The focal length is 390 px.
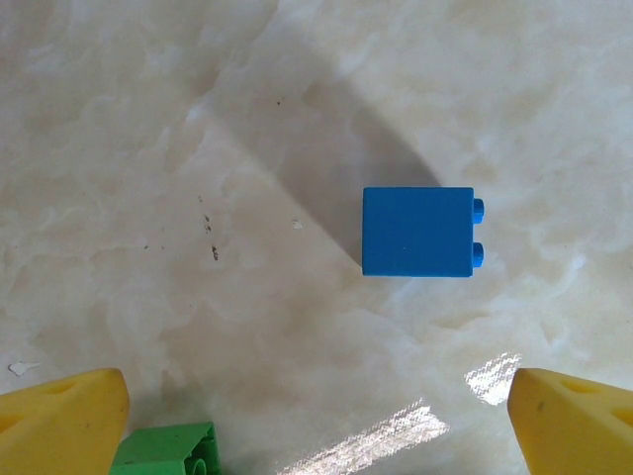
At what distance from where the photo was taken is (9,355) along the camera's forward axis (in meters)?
0.189

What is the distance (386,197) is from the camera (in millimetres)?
138

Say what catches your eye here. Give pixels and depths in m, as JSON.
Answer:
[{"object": "green lego", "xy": [168, 450], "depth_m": 0.157}, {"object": "blue lego", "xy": [415, 233], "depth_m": 0.136}]

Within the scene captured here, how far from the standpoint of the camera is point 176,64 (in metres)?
0.179

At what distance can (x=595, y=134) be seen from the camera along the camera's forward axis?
160 millimetres

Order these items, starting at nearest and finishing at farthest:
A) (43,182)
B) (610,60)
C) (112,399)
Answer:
1. (112,399)
2. (610,60)
3. (43,182)

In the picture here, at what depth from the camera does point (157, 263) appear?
18.1cm

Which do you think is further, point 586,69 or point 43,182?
point 43,182

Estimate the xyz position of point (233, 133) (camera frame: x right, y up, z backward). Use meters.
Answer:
(-0.038, 0.049, -0.177)

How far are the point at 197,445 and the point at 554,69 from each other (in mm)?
225

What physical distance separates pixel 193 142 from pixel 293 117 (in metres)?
0.048

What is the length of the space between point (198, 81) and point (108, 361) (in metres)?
0.138

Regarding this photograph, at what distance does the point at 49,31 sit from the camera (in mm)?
186

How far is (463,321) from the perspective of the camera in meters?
0.166

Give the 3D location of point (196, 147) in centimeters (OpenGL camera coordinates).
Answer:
(-5.5, 4.3, -17.8)

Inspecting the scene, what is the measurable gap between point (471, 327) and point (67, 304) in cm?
18.7

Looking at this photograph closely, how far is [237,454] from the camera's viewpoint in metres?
0.177
